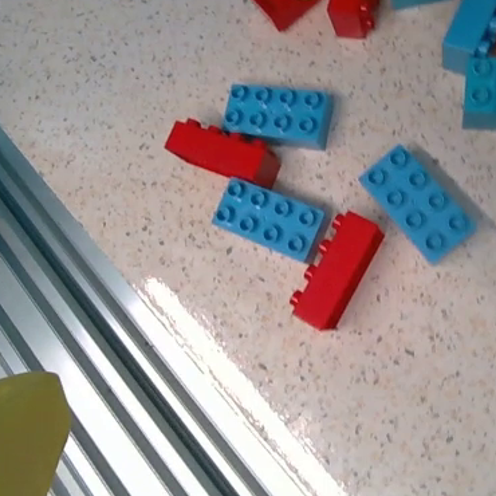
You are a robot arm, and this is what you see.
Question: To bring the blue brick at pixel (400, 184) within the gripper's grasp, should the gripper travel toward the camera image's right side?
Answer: Yes

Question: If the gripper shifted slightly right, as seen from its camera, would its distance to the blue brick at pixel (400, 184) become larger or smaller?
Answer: Smaller

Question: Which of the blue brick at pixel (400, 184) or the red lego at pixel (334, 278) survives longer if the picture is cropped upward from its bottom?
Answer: The blue brick

